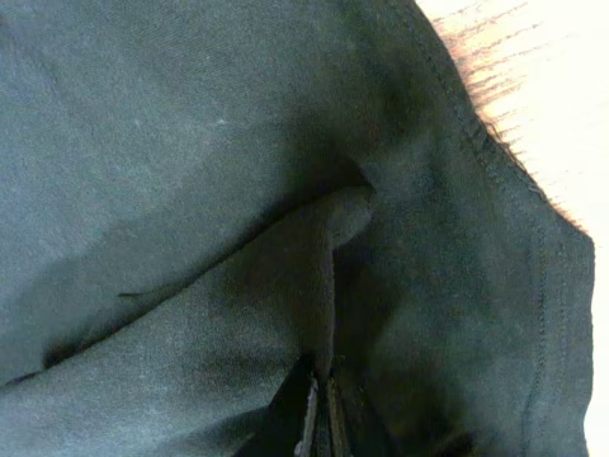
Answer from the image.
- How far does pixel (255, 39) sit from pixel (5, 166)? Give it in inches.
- 4 inches
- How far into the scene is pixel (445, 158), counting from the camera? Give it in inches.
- Close to 5 inches.
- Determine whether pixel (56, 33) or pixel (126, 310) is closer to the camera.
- Pixel (56, 33) sits closer.
